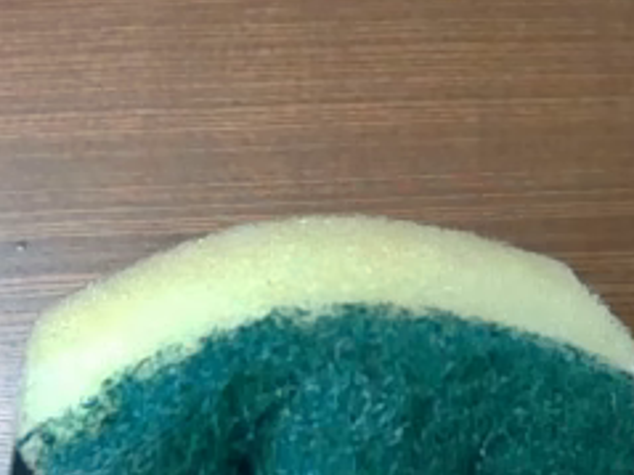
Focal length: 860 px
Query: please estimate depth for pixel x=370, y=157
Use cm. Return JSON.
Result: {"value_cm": 34.6}
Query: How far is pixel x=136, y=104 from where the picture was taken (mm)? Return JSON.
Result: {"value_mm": 363}
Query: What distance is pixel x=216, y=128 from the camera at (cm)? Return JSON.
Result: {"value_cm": 35.6}
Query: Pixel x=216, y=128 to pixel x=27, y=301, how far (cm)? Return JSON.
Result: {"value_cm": 10.0}
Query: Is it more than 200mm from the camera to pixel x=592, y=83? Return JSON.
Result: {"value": true}
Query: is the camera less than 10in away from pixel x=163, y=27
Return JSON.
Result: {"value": false}
